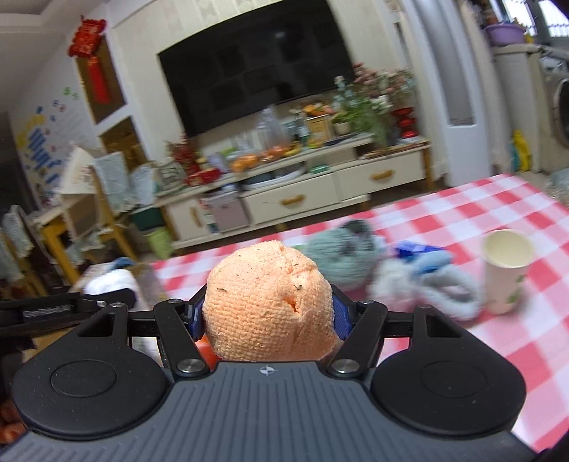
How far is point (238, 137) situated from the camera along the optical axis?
1558 mm

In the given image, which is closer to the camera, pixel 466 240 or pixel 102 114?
pixel 466 240

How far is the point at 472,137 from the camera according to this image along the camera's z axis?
965 mm

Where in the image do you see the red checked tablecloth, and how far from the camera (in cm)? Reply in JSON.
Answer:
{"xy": [461, 212], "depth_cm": 35.1}

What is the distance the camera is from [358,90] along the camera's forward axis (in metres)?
1.277

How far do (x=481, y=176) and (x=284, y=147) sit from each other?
1072 mm

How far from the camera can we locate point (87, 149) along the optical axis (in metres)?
1.425

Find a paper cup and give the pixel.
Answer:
(505, 270)

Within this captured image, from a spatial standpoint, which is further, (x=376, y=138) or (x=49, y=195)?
(x=49, y=195)

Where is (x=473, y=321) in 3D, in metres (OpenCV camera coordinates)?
(0.196, 0.093, 0.191)

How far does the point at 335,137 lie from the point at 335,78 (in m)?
0.354

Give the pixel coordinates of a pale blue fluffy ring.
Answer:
(431, 284)

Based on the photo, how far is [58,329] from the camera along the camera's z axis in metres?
0.153

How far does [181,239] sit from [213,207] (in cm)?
36.0

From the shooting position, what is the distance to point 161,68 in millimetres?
1364

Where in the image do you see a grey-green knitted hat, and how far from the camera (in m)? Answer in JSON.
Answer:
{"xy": [341, 256], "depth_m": 0.277}

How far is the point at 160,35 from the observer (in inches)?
51.27

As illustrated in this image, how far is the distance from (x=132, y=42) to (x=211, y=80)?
76.4 centimetres

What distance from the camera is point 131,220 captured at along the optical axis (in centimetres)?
167.9

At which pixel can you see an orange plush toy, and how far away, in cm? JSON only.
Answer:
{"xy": [271, 302], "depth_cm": 10.0}

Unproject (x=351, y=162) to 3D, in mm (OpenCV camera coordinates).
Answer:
(399, -331, 1287)
